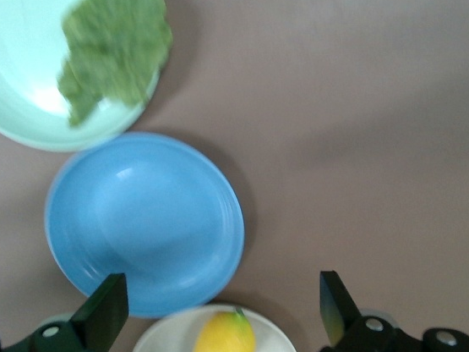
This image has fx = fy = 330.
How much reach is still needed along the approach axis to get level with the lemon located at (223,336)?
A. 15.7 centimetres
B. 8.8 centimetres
A

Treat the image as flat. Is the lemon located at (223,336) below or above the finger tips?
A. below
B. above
A

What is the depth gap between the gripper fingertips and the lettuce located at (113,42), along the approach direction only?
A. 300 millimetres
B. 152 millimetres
B

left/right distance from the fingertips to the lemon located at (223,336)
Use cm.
Left 1.1 centimetres

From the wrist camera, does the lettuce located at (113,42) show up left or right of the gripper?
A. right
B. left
B

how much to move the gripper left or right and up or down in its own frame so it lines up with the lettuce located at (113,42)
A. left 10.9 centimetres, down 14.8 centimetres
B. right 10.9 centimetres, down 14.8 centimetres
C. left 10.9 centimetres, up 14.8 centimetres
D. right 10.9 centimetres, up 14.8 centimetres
C

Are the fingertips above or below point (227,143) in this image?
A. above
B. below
B

